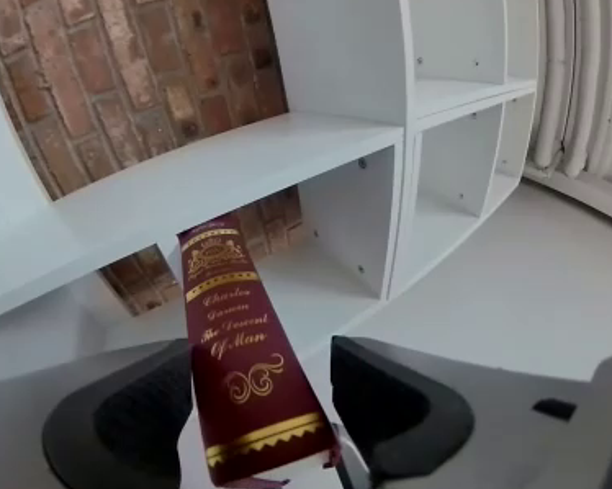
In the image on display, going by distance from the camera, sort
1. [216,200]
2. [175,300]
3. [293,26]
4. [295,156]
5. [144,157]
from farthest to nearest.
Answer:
[175,300], [144,157], [293,26], [295,156], [216,200]

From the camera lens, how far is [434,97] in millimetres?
267

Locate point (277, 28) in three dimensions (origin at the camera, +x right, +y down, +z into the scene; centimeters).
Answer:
(-3.3, -33.6, 30.1)

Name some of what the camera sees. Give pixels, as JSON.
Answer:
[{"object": "book", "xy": [234, 355]}]

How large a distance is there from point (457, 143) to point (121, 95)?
2.131 ft

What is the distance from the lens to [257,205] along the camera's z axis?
1.766ft

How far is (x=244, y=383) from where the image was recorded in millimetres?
88

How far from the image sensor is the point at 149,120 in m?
0.33

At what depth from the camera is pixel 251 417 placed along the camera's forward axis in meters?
0.08

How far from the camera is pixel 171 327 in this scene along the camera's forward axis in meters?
0.39

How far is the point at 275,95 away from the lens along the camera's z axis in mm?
434

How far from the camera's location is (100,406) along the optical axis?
37 millimetres

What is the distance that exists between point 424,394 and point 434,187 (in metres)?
0.63

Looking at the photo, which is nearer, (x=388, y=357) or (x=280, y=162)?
(x=388, y=357)

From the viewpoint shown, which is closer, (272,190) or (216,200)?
(216,200)

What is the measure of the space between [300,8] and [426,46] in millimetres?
318

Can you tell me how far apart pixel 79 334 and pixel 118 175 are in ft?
0.89

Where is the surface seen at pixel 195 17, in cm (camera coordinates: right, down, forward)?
(-16.8, -37.4, 28.0)
